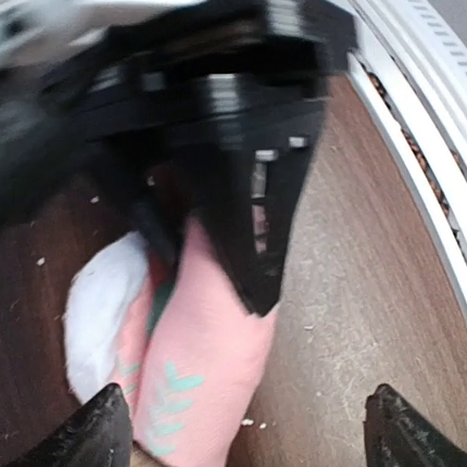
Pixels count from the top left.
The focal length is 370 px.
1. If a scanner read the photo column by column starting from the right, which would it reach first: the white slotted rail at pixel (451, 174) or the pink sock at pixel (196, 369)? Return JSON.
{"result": "the white slotted rail"}
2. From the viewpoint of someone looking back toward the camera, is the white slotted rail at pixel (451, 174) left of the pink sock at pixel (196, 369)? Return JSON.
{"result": "yes"}
